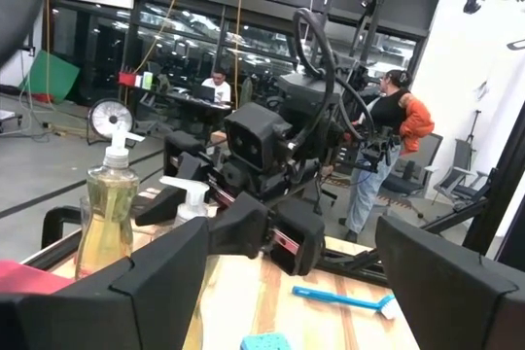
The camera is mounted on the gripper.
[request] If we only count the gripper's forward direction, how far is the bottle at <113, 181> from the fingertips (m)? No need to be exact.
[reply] Estimated 0.26 m.
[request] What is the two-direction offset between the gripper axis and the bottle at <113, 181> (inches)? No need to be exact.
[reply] Shift 8 in left and 3 in down.
